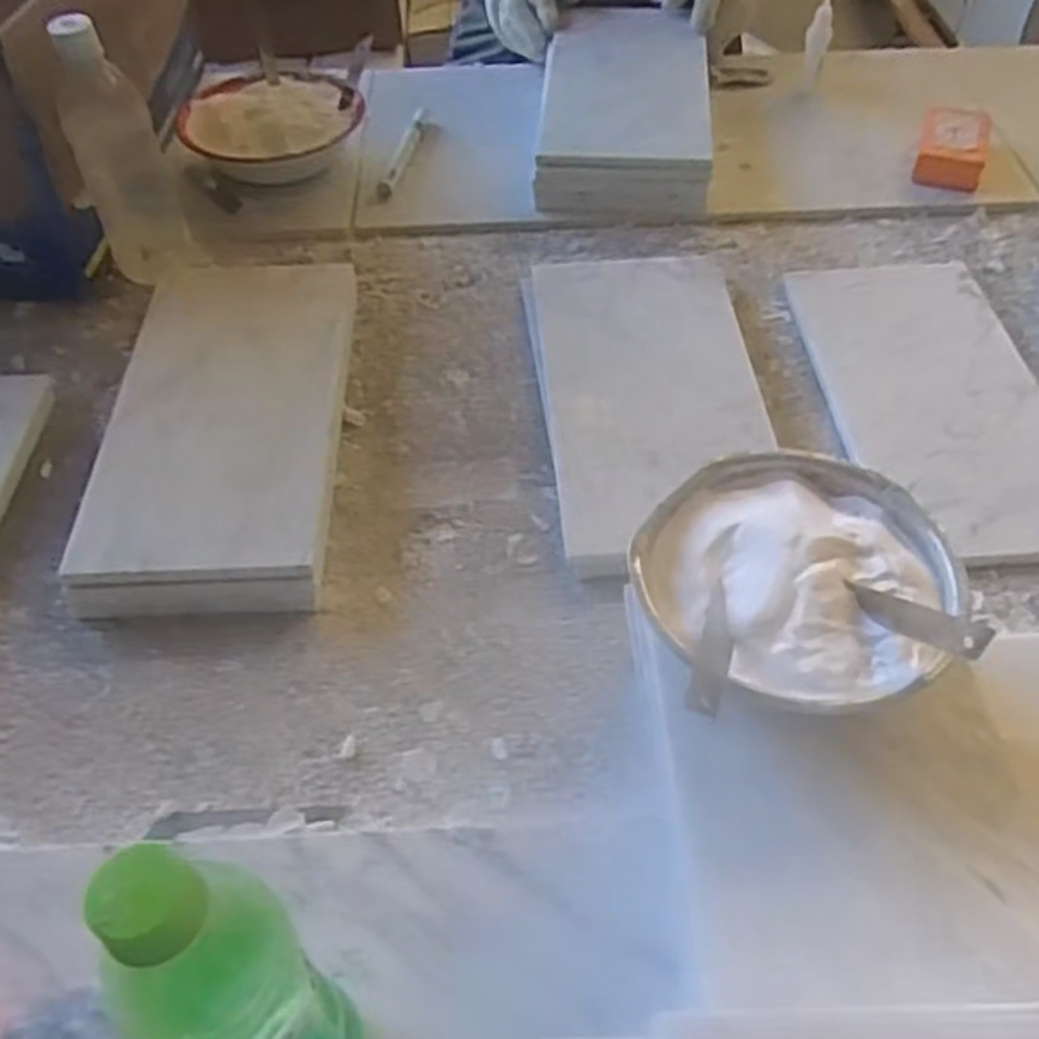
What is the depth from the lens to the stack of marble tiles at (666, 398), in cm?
70.9
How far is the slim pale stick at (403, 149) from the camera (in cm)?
92.8
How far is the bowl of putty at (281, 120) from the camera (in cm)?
91.9
